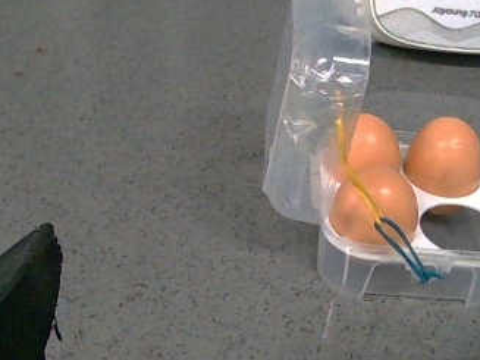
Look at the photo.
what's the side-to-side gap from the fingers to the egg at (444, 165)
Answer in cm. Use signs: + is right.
9.6
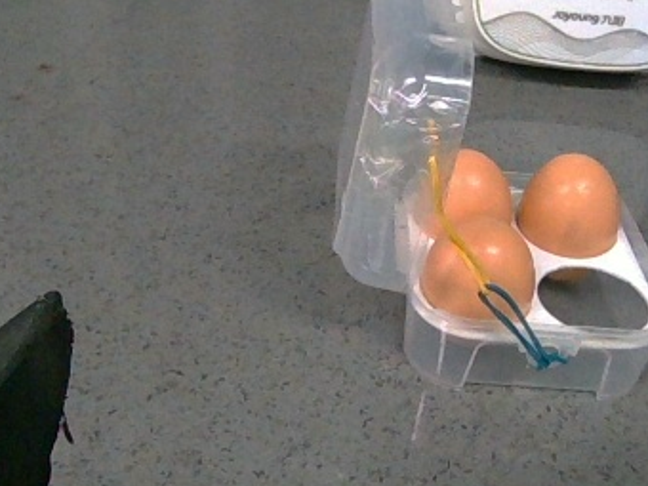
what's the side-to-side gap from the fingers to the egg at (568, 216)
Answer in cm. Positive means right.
9.6
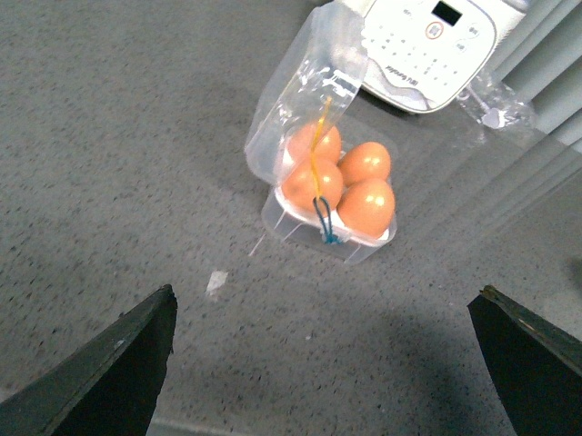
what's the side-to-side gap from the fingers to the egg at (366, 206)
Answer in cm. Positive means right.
4.4
